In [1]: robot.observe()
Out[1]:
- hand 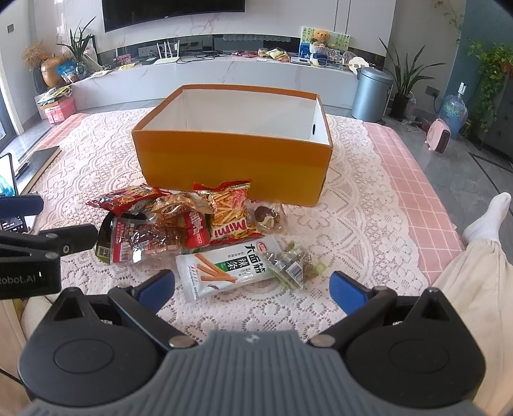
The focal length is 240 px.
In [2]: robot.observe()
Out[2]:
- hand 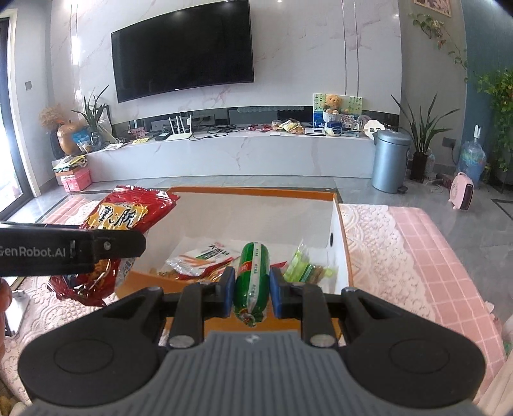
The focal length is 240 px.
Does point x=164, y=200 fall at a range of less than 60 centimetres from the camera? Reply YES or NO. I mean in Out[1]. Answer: YES
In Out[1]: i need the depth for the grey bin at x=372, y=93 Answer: Around 134.5 centimetres.
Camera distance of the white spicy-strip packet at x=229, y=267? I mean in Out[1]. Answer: 28.9 centimetres from the camera.
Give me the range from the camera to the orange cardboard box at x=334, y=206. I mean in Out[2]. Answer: It's roughly 35.6 centimetres from the lens.
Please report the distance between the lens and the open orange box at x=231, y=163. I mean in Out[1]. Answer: I'd estimate 33.5 centimetres.
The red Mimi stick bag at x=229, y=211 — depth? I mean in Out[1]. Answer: 30.3 centimetres.
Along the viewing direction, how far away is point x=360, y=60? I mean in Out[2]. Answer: It's 140.4 centimetres away.
